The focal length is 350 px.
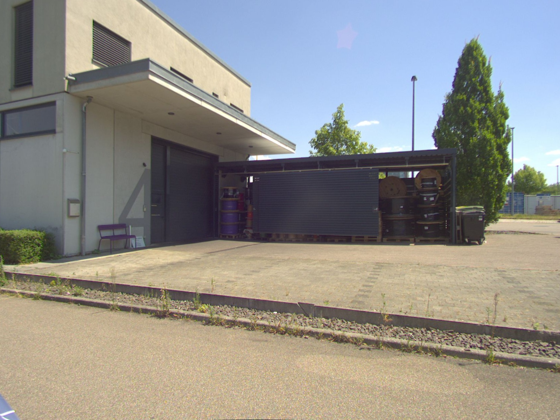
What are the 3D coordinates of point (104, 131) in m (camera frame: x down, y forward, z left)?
(-2.50, 11.02, 5.72)

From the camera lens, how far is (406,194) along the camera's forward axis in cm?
1702

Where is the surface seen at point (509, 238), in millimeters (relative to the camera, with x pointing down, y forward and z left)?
(1129, 14814, -9254)

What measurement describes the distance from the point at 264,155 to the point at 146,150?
8.75 meters

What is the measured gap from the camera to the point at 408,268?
8146mm

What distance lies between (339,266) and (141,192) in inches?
314

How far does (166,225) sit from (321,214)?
262 inches

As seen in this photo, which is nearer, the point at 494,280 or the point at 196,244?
the point at 494,280

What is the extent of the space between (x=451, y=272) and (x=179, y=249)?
28.5ft

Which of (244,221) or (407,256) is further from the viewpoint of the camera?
(244,221)

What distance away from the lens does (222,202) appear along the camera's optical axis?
17.8 m

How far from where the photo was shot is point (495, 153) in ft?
55.2

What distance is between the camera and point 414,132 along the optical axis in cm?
1958

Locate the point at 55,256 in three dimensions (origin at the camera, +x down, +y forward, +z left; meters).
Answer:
(1.28, 9.47, 6.37)

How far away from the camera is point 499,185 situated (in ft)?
55.9

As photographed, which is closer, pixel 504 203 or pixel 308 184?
pixel 308 184

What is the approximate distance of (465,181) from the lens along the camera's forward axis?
17412 mm

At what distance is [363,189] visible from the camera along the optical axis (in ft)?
48.0

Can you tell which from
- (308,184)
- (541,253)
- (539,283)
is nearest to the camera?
(539,283)

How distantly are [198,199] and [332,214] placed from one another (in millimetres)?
6495

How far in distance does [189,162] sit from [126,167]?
14.4 feet

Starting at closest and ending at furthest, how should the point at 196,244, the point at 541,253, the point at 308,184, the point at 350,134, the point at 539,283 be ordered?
the point at 539,283
the point at 541,253
the point at 196,244
the point at 308,184
the point at 350,134

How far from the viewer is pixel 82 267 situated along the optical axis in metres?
8.26
